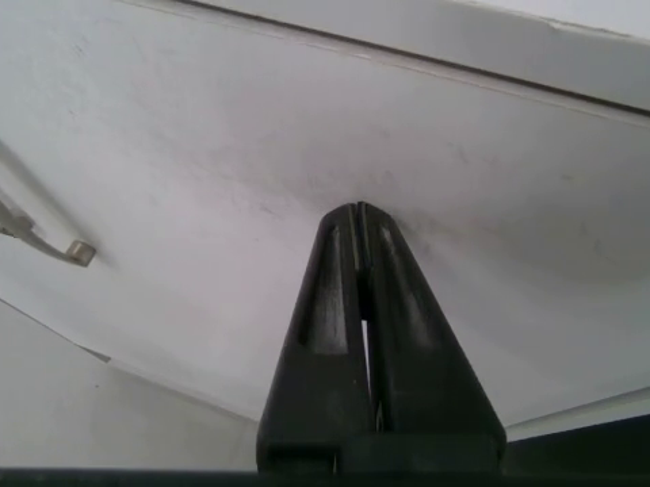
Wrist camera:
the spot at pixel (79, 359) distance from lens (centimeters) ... 83.3
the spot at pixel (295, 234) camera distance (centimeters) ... 22.9
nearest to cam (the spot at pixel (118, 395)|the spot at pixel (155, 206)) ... spot at pixel (155, 206)
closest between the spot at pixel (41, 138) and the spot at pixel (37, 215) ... spot at pixel (41, 138)
